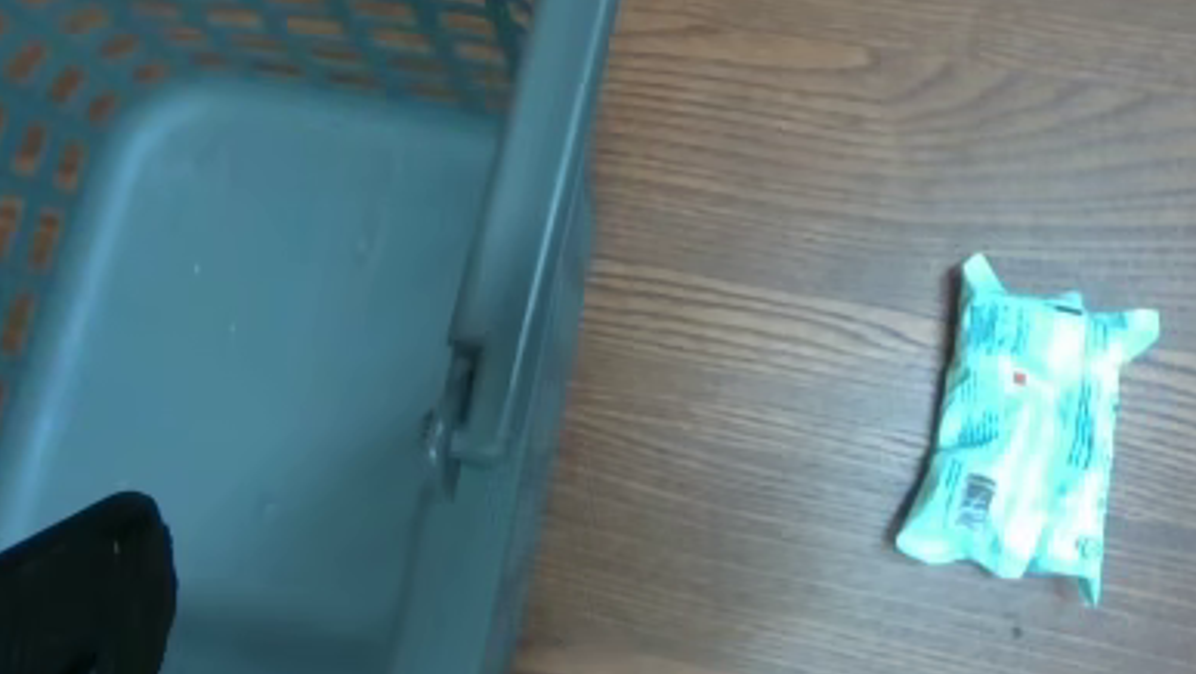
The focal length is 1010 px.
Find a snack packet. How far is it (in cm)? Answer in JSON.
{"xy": [1009, 508], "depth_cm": 40.1}
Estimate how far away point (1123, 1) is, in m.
0.48
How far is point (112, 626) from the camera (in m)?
0.09
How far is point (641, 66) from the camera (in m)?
0.49
